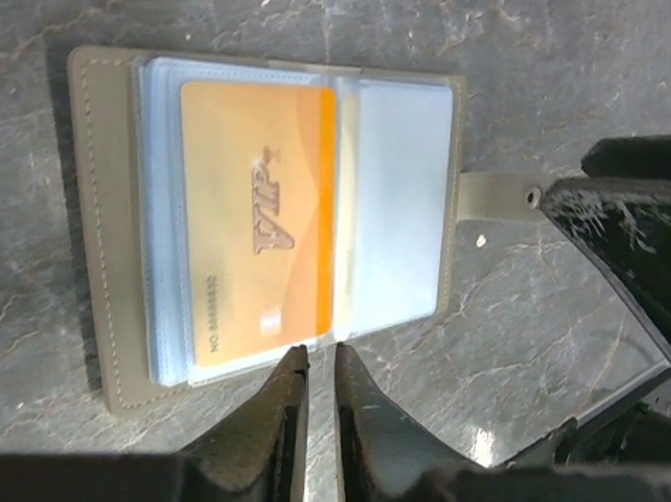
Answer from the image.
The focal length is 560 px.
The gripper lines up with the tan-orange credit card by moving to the left.
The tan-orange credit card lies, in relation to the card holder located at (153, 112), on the right side of it in the image.
